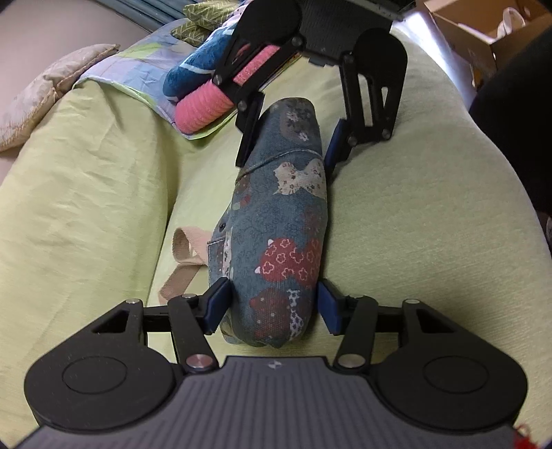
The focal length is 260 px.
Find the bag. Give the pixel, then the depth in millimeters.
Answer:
(279, 221), 145 millimeters

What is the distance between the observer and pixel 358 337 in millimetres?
72

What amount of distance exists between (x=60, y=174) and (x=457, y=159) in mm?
630

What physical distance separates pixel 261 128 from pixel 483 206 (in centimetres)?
15.2

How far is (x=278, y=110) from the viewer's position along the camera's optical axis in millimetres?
172

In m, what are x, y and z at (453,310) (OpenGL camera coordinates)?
(0.084, -0.039, -0.099)

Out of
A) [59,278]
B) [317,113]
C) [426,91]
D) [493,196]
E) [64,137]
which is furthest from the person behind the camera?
[64,137]

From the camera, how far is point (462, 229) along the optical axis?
112 millimetres

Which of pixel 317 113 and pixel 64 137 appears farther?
pixel 64 137

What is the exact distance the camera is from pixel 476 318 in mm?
87

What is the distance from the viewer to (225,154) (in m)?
0.439

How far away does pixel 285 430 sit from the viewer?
0.038 metres

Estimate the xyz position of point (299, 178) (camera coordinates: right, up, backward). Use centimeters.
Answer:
(1.3, 3.0, -15.4)

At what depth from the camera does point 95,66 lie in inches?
19.13

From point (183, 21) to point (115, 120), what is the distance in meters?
0.735

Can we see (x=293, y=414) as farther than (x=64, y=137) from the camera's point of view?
No

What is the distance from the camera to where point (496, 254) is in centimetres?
9.2

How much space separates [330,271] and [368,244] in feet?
0.101
